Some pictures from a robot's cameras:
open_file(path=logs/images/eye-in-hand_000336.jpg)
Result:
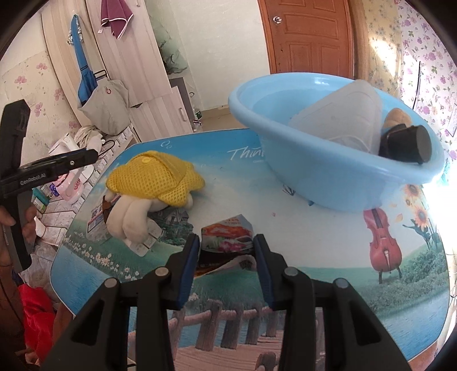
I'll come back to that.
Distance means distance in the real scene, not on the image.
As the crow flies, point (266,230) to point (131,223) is 123 mm.
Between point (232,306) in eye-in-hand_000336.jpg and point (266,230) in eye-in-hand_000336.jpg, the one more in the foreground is point (232,306) in eye-in-hand_000336.jpg.
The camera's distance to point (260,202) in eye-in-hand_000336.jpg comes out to 182 mm.
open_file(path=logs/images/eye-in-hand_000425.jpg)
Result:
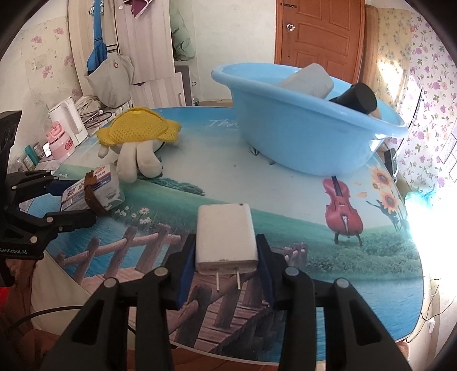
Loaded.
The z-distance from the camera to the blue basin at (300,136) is 135 mm.
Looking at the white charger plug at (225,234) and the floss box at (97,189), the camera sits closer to the white charger plug.
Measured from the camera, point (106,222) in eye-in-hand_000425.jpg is 142 mm away.
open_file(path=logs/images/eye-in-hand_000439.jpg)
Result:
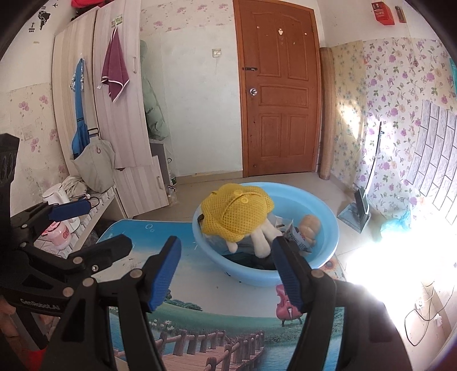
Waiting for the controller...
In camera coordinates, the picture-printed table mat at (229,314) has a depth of 224 mm.
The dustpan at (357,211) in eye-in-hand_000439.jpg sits 1125 mm from the camera.
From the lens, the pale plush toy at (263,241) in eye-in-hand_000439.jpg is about 227 mm away.
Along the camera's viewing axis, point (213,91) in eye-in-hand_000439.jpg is 1392 mm out.
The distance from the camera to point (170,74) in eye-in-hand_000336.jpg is 1062 mm.
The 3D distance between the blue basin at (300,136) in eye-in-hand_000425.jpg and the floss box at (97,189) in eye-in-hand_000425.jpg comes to 187 mm.
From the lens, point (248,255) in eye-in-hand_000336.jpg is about 111 mm away.
